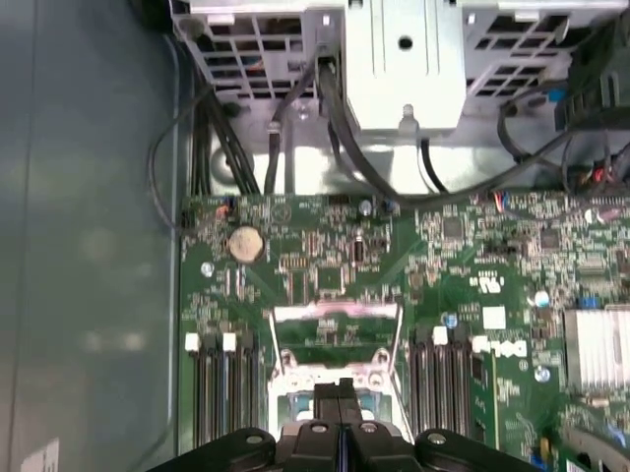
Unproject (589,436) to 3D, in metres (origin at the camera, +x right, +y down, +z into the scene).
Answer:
(0.132, 0.094, 0.184)

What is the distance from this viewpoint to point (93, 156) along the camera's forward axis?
0.148 metres

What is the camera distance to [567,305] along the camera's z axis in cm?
22.8

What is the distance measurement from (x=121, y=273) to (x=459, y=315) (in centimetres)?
18.1

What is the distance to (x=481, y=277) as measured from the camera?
230 mm

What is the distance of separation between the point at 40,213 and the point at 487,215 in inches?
8.69

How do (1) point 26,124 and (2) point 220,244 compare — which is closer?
(1) point 26,124

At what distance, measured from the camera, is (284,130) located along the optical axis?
0.835 ft

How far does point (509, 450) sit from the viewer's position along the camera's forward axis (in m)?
0.221

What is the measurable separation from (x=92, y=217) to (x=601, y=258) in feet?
0.884

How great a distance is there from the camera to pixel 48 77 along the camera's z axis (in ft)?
0.411

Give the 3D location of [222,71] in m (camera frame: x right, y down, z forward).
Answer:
(-0.049, -0.092, 0.212)

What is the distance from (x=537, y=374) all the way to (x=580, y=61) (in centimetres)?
16.8

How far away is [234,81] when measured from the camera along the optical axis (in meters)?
0.224

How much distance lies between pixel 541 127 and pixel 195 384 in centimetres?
26.9

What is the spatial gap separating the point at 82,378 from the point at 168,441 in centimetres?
9.8

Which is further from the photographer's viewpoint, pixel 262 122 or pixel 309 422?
pixel 262 122

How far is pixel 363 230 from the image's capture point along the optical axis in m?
0.233

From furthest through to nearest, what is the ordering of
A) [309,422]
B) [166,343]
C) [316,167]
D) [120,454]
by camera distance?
[316,167] → [166,343] → [120,454] → [309,422]

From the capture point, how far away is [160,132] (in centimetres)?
21.2

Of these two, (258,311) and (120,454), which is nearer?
(120,454)

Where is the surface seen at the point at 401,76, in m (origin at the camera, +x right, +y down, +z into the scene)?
(0.035, -0.066, 0.156)

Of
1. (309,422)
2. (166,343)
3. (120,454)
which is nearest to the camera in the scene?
(309,422)
